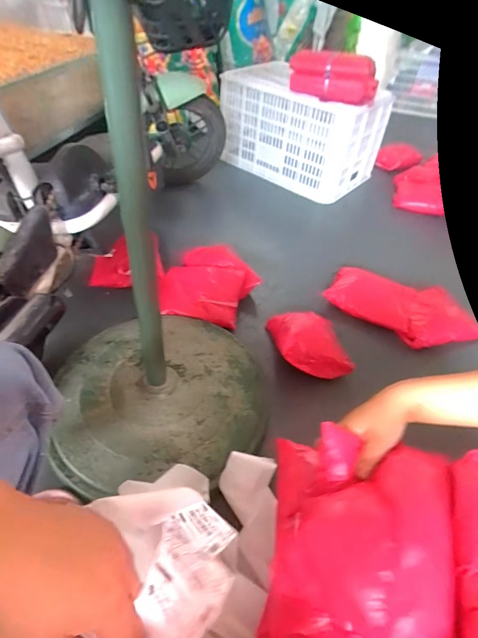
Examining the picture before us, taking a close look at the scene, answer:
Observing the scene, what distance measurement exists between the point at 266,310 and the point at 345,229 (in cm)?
76.9

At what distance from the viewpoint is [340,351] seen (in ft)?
2.79

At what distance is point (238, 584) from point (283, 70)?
5.114 ft

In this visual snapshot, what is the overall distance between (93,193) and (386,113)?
1.23 m

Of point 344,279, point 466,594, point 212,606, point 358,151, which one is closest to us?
point 212,606

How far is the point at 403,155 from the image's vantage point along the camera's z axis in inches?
66.74

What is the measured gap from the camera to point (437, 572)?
368 millimetres

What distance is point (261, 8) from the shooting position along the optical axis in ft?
5.54

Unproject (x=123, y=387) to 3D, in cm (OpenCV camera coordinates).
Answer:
(-22.6, 13.5, 73.4)

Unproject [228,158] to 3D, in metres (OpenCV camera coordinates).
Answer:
(-0.049, -0.737, 1.723)

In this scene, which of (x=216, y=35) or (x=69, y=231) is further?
(x=216, y=35)

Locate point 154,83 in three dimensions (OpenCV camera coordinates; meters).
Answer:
(-0.265, -0.735, 1.171)

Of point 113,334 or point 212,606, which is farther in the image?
point 113,334

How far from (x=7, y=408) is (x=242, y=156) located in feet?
4.95

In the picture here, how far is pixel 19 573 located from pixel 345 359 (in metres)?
0.74

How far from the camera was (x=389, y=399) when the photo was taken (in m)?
0.49

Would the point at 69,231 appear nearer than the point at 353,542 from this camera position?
No

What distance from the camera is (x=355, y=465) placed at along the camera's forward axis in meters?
0.46

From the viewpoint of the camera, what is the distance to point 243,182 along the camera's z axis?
1503 millimetres

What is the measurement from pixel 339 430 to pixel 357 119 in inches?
47.88

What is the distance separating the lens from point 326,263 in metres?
1.65

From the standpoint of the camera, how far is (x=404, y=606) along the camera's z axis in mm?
357

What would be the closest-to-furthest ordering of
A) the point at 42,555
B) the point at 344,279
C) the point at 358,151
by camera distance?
the point at 42,555, the point at 344,279, the point at 358,151
